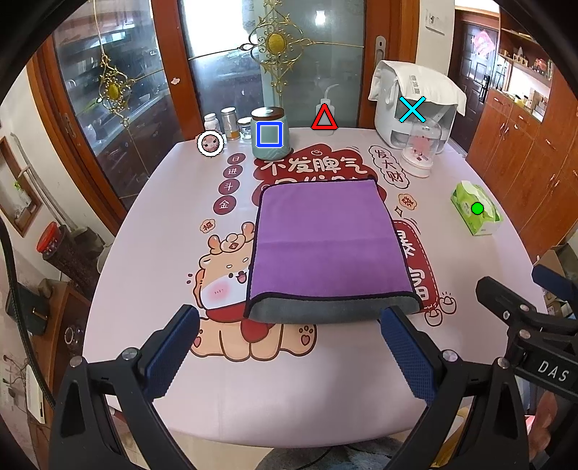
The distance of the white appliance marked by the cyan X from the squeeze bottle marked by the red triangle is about twenty-nine centimetres.
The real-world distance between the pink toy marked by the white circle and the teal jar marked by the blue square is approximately twenty-one centimetres.
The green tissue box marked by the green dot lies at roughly thirty-eight centimetres from the camera.
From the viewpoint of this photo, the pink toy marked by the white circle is sixty centimetres away.
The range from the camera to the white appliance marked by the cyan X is fifty-one centimetres.
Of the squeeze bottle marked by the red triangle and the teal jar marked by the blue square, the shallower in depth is the teal jar.
